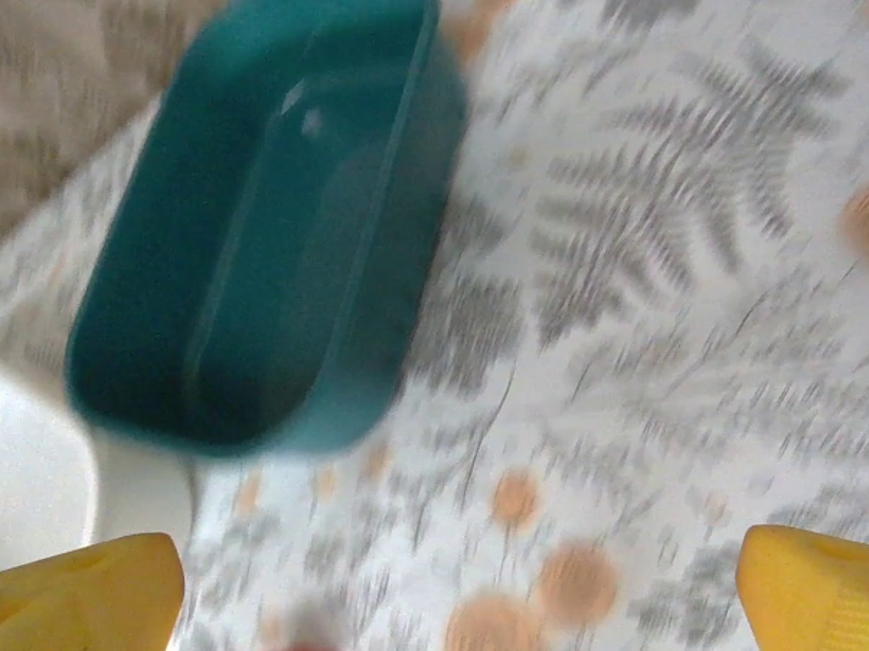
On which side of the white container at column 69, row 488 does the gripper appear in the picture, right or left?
Right.
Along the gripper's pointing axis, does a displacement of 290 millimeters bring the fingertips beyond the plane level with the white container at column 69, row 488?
Yes.
